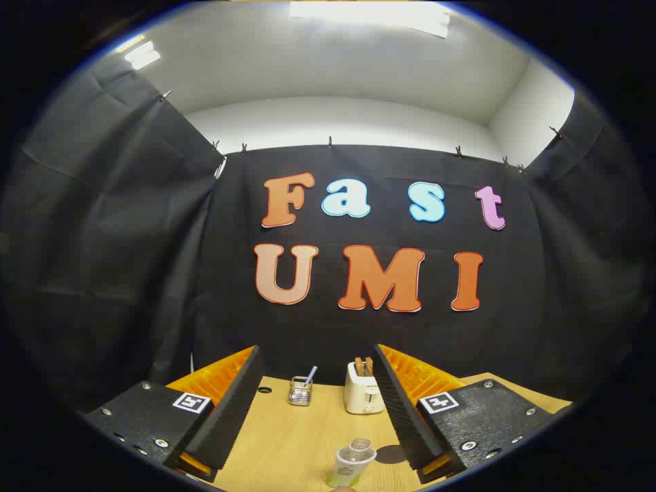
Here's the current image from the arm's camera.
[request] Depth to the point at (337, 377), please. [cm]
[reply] 78.9
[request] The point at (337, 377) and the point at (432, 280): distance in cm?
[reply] 62.1
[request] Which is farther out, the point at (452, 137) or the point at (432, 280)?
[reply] point at (452, 137)
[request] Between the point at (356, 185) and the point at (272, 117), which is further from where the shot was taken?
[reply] point at (272, 117)
